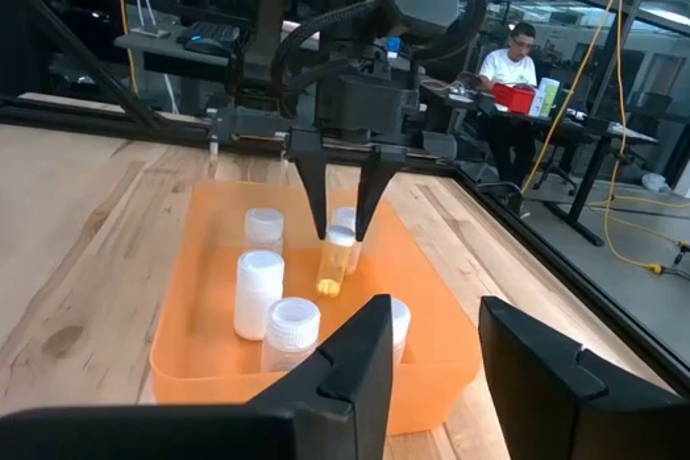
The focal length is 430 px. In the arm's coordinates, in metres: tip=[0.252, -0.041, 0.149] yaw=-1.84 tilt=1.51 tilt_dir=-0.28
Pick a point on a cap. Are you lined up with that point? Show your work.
Cap: at (400, 309)
Going straight down, the gripper lands: below the image
Gap right in the image ≈ 0.008 m
Gap up in the image ≈ 0.149 m
Image right, in the arm's axes = (cos(yaw), sin(yaw)) = (cos(-1.84), sin(-1.84)) = (-0.266, -0.964)
Image up, in the arm's axes = (-sin(yaw), cos(yaw)) = (0.964, -0.266)
Move = gap right × image right + gap up × image up = 0.008 × (-0.266, -0.964) + 0.149 × (0.964, -0.266) = (0.142, -0.047) m
Goal = tip + move = (0.252, -0.041) + (0.142, -0.047) = (0.394, -0.088) m
Length of the move = √(0.142² + (-0.047)²) = 0.150 m
Lined up (within 0.02 m)? 0.150 ≥ 0.02, so no
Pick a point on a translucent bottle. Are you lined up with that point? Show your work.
Translucent bottle: at (339, 241)
Going straight down, the gripper lands: below the image
Gap right in the image ≈ -0.046 m
Gap up in the image ≈ 0.241 m
Image right, in the arm's axes = (cos(yaw), sin(yaw)) = (cos(-1.84), sin(-1.84)) = (-0.266, -0.964)
Image up, in the arm's axes = (-sin(yaw), cos(yaw)) = (0.964, -0.266)
Move = gap right × image right + gap up × image up = -0.046 × (-0.266, -0.964) + 0.241 × (0.964, -0.266) = (0.245, -0.020) m
Goal = tip + move = (0.252, -0.041) + (0.245, -0.020) = (0.497, -0.061) m
Length of the move = √(0.245² + (-0.020)²) = 0.246 m
Lined up (within 0.02 m)? 0.246 ≥ 0.02, so no
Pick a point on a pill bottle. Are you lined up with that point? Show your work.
Pill bottle: at (264, 219)
Going straight down, the gripper lands: below the image
Gap right in the image ≈ -0.111 m
Gap up in the image ≈ 0.245 m
Image right, in the arm's axes = (cos(yaw), sin(yaw)) = (cos(-1.84), sin(-1.84)) = (-0.266, -0.964)
Image up, in the arm's axes = (-sin(yaw), cos(yaw)) = (0.964, -0.266)
Move = gap right × image right + gap up × image up = -0.111 × (-0.266, -0.964) + 0.245 × (0.964, -0.266) = (0.266, 0.042) m
Goal = tip + move = (0.252, -0.041) + (0.266, 0.042) = (0.518, 0.001) m
Length of the move = √(0.266² + 0.042²) = 0.269 m
Lined up (within 0.02 m)? 0.269 ≥ 0.02, so no
